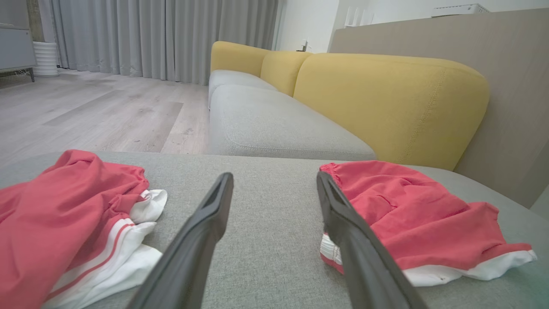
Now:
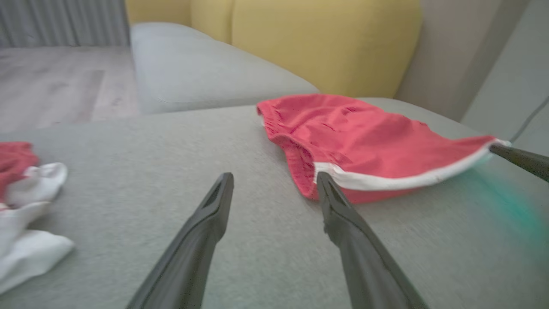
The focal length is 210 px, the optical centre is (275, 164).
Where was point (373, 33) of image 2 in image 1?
[436, 106]
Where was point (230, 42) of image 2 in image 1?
[292, 95]
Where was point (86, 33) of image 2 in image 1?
[175, 71]
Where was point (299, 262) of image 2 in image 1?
out of view
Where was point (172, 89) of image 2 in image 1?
[242, 133]
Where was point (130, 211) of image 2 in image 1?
hidden
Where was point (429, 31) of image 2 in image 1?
[496, 109]
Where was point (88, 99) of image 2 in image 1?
[165, 125]
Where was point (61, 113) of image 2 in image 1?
[143, 133]
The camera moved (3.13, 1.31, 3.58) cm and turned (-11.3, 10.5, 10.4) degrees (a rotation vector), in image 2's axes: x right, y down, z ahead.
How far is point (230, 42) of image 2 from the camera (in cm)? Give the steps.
In image 1: (292, 95)
Lens distortion: small
With the camera's turn undone = (292, 95) rotated by (11.3, -10.5, -10.4) degrees = (235, 46)
Shift in x = 235 - 230 = 5 px, too small to triangulate
Depth by eye: about 148.8 cm
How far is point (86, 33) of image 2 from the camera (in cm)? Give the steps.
In image 1: (175, 71)
Lens distortion: too large to triangulate
Depth by eye: about 248.5 cm
